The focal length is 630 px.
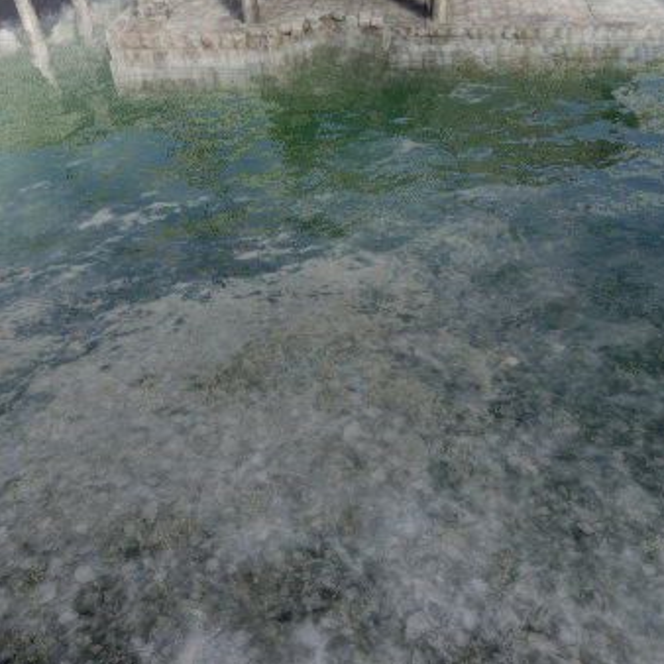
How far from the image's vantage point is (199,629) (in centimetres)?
594

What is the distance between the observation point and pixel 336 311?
9.60 meters

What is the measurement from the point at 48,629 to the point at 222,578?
1.66m

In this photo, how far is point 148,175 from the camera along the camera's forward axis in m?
13.3

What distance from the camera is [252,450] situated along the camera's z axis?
7.69 m

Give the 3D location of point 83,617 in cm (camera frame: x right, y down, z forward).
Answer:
(-238, 270, 607)

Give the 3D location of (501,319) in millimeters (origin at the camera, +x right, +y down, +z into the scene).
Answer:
(2442, -210, 9190)

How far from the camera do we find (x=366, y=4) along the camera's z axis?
1611 centimetres

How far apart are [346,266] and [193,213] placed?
11.7ft

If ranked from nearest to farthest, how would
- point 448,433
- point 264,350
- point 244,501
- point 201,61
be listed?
1. point 244,501
2. point 448,433
3. point 264,350
4. point 201,61

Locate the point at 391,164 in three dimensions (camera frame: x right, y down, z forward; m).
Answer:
(1.21, -3.48, 12.78)

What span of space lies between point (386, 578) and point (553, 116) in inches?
430

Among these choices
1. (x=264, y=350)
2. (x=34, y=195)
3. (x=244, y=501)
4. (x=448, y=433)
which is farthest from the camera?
(x=34, y=195)

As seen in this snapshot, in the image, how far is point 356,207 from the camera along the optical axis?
38.6 feet

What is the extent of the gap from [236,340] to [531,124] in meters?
8.45

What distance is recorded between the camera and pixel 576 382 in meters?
8.24

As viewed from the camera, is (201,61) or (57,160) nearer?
(57,160)

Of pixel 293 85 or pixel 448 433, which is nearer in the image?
pixel 448 433

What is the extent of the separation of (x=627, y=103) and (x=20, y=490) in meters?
13.8

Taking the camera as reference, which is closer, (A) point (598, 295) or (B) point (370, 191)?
(A) point (598, 295)

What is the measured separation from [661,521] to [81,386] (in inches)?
287

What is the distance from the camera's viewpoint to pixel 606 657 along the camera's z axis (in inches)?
222

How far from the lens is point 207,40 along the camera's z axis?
15.2 meters
